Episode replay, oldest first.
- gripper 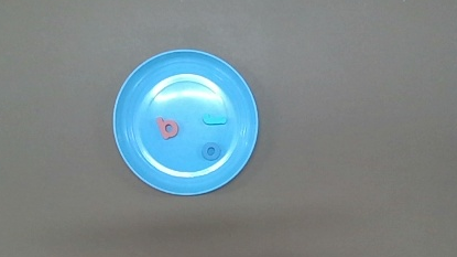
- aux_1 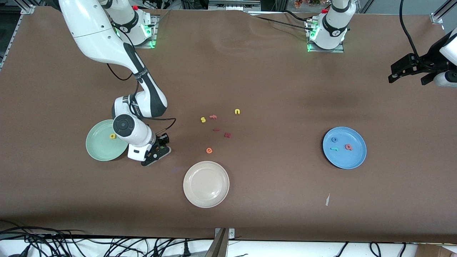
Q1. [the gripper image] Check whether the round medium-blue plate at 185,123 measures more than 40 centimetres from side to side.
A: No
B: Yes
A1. A

